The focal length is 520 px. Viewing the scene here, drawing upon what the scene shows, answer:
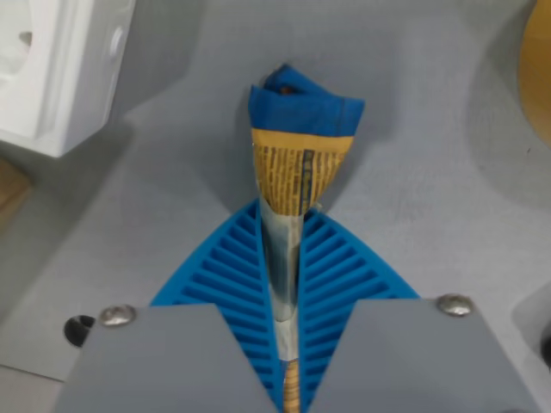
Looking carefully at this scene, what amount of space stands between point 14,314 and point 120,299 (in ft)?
0.151

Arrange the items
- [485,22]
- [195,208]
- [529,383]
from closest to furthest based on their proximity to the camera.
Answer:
[485,22] → [195,208] → [529,383]

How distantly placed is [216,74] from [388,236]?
0.092 metres

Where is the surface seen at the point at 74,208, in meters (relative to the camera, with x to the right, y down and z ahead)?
(-0.078, -0.001, 0.201)

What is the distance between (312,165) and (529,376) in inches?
6.63

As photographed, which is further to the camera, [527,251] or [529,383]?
[529,383]

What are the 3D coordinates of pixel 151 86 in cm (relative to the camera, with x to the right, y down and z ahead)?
(-4.4, -4.4, 18.2)

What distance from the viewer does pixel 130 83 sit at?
0.596ft

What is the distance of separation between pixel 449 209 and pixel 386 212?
25 mm

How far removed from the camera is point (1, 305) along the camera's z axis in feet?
0.721

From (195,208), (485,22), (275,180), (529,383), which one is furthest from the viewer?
(529,383)

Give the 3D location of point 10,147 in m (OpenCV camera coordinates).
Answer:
(-0.096, -0.023, 0.189)

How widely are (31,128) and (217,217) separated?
0.264ft

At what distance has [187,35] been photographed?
17.5 centimetres

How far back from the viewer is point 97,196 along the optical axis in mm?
199

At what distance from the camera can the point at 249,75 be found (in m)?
0.181

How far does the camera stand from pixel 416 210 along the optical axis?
20.4 cm

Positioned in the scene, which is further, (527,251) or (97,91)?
(527,251)

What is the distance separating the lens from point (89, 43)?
13.9 centimetres

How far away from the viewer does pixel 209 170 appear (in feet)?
0.642

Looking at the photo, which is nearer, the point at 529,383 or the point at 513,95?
the point at 513,95

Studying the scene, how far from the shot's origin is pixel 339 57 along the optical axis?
7.05 inches

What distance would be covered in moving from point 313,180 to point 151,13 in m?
0.081
